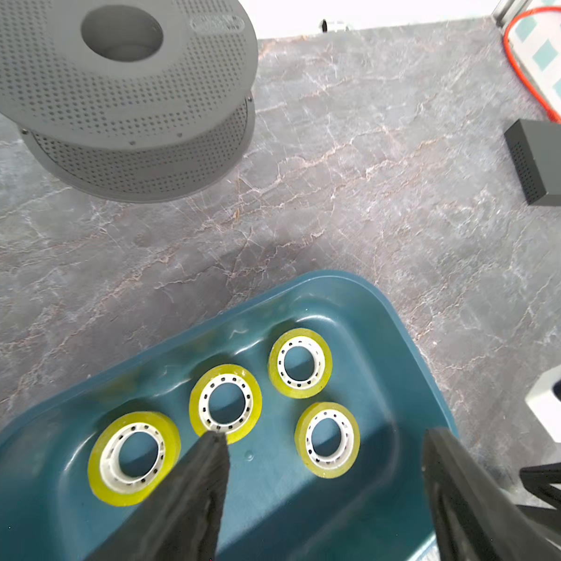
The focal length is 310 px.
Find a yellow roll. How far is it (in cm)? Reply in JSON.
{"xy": [299, 337], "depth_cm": 24.3}
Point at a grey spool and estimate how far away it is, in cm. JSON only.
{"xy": [121, 82], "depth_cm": 21.9}
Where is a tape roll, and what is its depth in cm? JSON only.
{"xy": [121, 489], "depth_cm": 18.9}
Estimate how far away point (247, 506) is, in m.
0.214
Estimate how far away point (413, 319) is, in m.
0.292
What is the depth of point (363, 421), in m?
0.249
